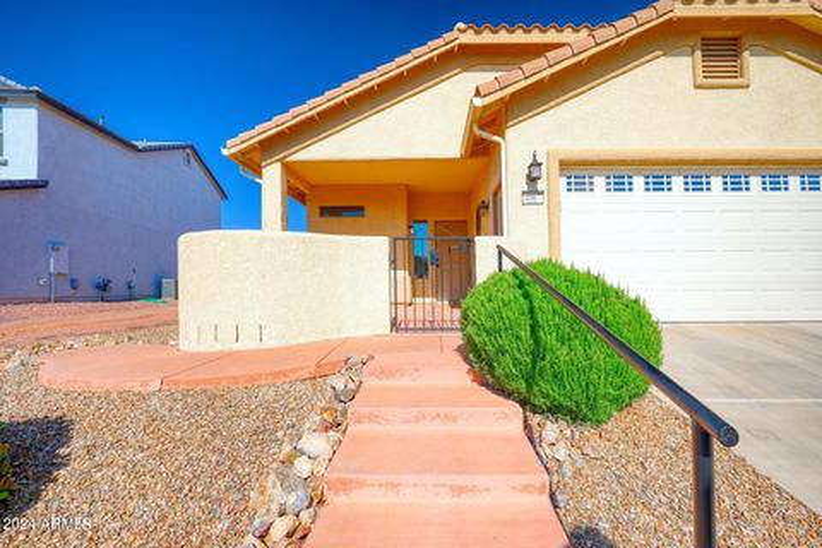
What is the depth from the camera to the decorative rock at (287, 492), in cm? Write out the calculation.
Edges: (287, 465), (287, 514)
True span parallel to the image plane ≈ 30.2 cm
Apparent span = 514 - 465 = 49 px
Focal length ≈ 360 px
Depth = focal length * true span / apparent span = 360 * 30.2 / 49 = 221.9 cm
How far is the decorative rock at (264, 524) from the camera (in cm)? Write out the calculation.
Edges: (268, 513), (255, 537)
True span parallel to the image plane ≈ 15.4 cm
Apparent span = sqrt((268 - 255)^2 + (537 - 513)^2) = 27 px
Depth = focal length * true span / apparent span = 360 * 15.4 / 27 = 205.3 cm
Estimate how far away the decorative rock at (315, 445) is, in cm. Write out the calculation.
Edges: (296, 445), (333, 445)
True span parallel to the image plane ≈ 25.9 cm
Apparent span = 333 - 296 = 37 px
Depth = focal length * true span / apparent span = 360 * 25.9 / 37 = 252.0 cm
